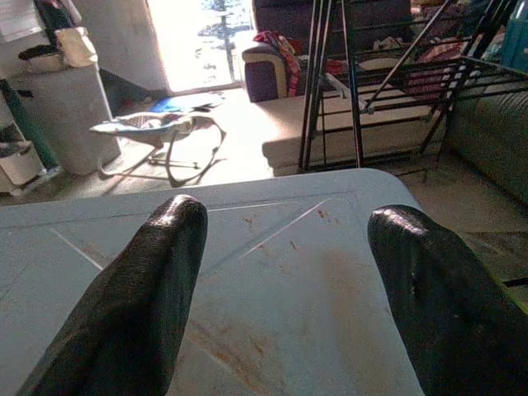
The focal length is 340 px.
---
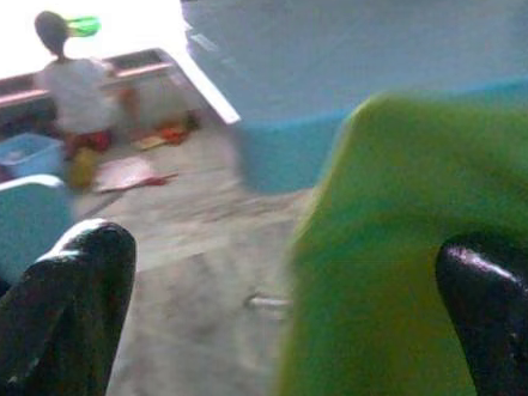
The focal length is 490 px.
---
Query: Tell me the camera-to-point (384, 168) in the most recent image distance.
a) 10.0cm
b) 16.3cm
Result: a
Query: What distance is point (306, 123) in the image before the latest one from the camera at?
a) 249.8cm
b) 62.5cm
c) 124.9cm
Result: c
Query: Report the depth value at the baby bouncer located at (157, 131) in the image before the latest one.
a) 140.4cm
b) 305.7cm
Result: a
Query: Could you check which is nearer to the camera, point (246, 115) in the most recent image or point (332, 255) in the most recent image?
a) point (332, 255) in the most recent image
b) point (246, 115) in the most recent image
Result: a
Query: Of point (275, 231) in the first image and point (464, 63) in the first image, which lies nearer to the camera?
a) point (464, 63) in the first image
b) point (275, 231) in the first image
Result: b
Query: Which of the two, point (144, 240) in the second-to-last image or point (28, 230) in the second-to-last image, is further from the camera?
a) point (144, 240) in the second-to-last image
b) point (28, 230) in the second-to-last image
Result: b
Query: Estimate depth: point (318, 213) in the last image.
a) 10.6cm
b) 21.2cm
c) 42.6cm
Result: a
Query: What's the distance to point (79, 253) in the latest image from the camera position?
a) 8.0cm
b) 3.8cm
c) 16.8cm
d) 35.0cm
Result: a
